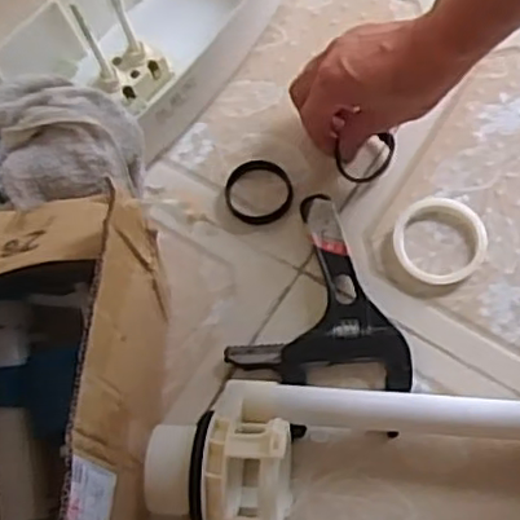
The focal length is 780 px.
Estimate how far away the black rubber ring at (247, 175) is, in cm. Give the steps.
Endpoints: (223, 193), (294, 193)
Physical span ≈ 5.9 cm
Span in pixels = 294 - 223 = 71 px
Distance from the camera = focal length · physical span / span in pixels = 780 · 5.9 / 71 = 64.8 cm
